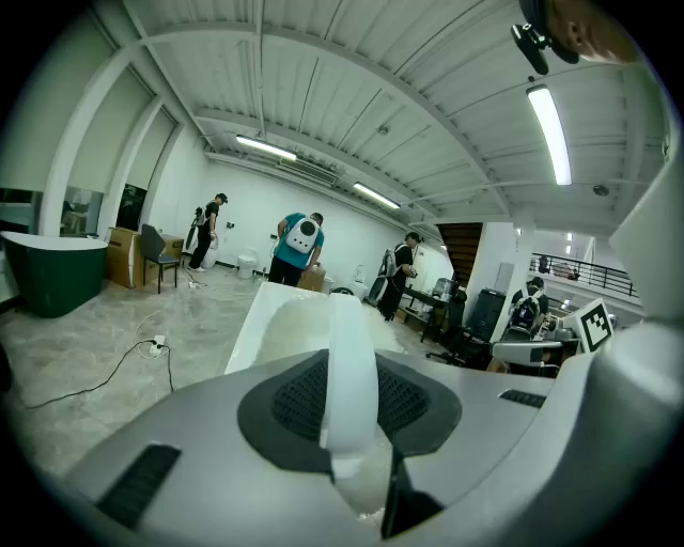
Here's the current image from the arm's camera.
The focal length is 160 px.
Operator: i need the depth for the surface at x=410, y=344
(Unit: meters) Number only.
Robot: 2.446
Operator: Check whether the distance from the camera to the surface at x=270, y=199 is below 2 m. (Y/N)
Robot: N.
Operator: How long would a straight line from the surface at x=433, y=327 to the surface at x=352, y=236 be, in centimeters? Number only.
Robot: 294.5
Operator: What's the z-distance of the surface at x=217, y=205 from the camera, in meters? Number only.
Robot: 2.339
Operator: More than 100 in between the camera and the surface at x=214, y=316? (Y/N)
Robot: N.
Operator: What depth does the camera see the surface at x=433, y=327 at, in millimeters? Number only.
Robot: 2859
